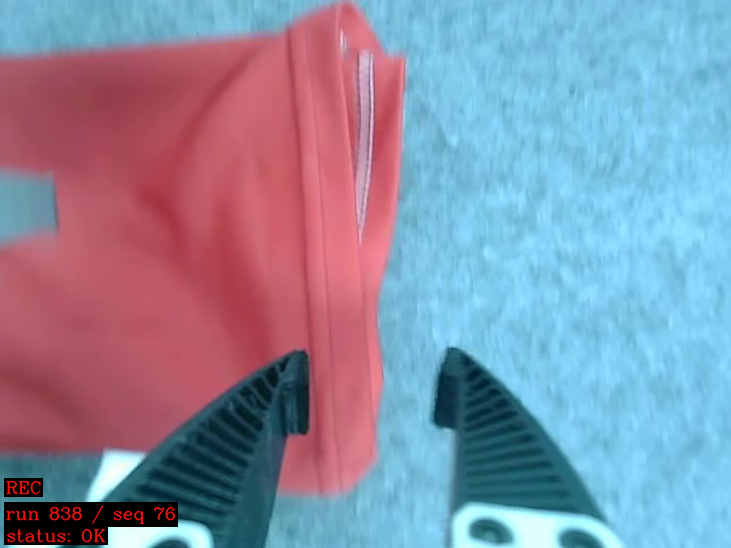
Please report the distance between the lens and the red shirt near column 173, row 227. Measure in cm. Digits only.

17.4

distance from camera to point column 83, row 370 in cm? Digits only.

17.0

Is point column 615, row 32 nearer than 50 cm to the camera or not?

Yes

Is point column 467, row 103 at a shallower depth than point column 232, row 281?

No

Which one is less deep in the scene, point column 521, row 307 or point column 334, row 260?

point column 334, row 260

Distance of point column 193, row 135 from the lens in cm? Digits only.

17.5

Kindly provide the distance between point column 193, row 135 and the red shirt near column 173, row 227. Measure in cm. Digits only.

3.2

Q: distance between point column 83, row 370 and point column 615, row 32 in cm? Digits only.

23.6

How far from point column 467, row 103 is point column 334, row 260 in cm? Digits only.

9.7

